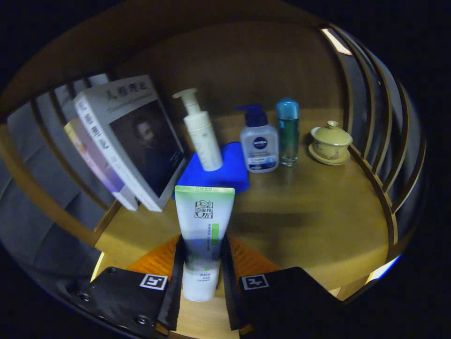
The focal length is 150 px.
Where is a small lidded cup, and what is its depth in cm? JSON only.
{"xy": [330, 141], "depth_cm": 19.2}
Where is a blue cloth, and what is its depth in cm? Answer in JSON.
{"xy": [230, 172], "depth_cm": 26.6}
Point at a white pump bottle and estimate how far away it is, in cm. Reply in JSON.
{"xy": [201, 132], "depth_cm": 24.5}
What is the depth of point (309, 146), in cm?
26.0
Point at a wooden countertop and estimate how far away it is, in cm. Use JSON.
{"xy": [315, 226], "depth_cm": 15.8}
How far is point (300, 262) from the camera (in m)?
0.13
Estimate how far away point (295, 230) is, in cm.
16.7
